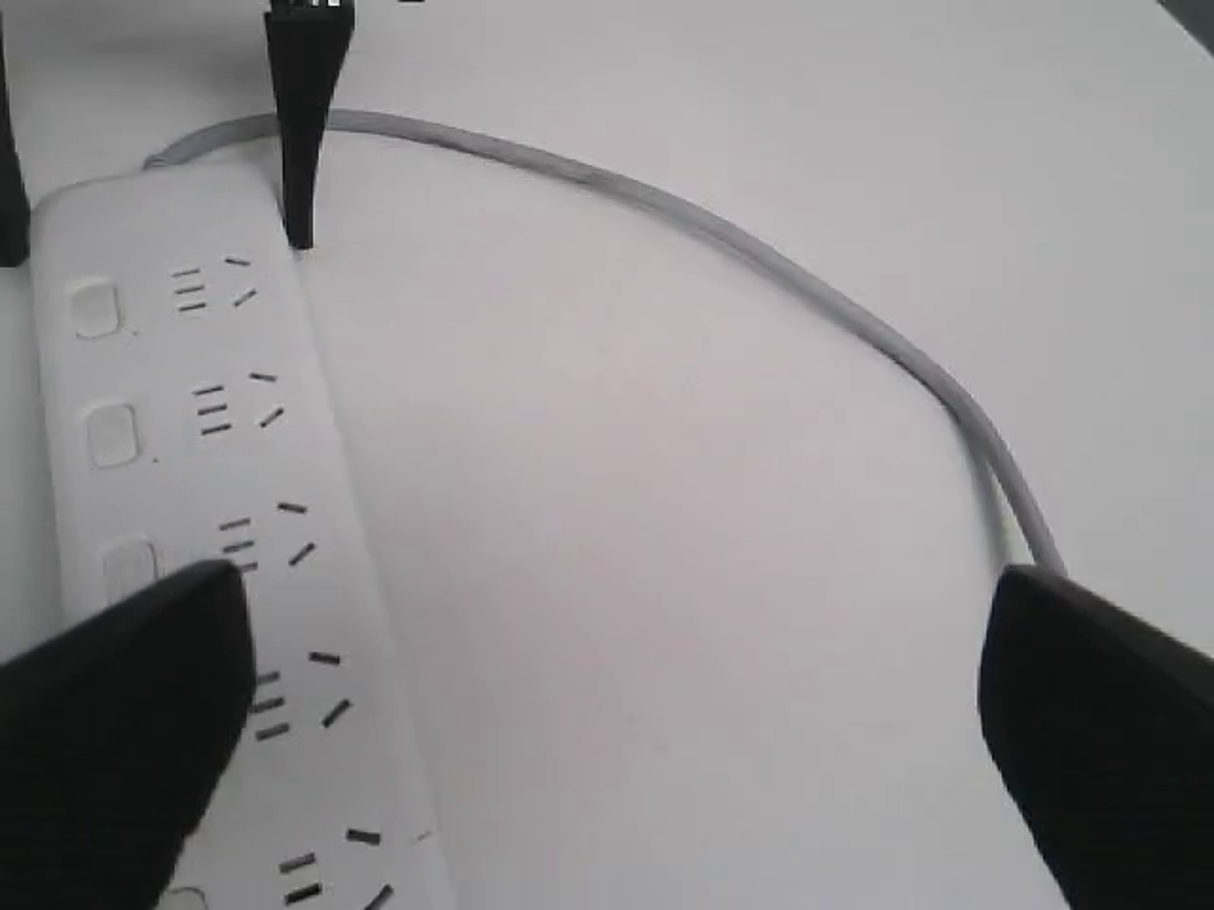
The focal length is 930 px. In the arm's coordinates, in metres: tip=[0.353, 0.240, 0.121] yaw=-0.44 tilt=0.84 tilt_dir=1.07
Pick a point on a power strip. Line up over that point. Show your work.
Power strip: at (196, 444)
Spot straight below the gripper: (564, 786)
Offset right in the picture ≈ -0.099 m
Offset up in the picture ≈ 0.079 m
Picture right, in the arm's axes = (cos(yaw), sin(yaw)) = (cos(-0.44), sin(-0.44)) = (0.905, -0.426)
Picture up, in the arm's axes = (-sin(yaw), cos(yaw)) = (0.426, 0.905)
Move = offset right × picture right + offset up × picture up = -0.099 × (0.905, -0.426) + 0.079 × (0.426, 0.905) = (-0.056, 0.114) m
Goal = tip + move = (0.353, 0.240) + (-0.056, 0.114) = (0.297, 0.354) m
Length of the move = √((-0.056)² + 0.114²) = 0.127 m
Lined up before the move (within 0.02 m)? 0.127 ≥ 0.02, so no
